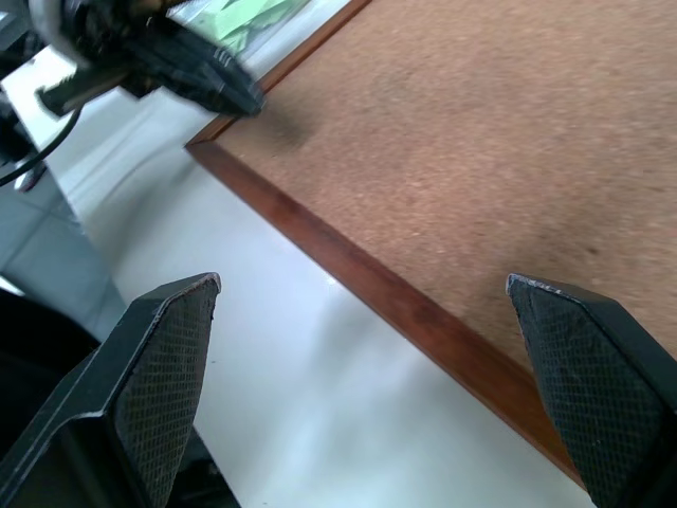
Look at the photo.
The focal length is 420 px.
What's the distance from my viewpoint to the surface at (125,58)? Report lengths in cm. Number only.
20.3

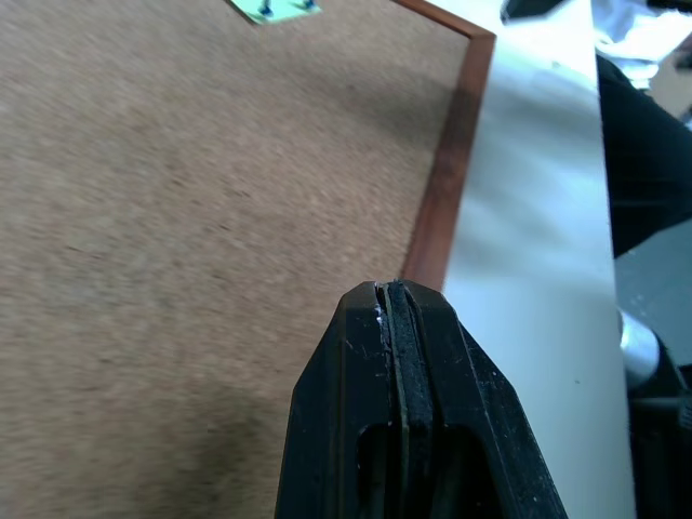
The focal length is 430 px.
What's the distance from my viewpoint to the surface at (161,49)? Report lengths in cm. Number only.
22.5

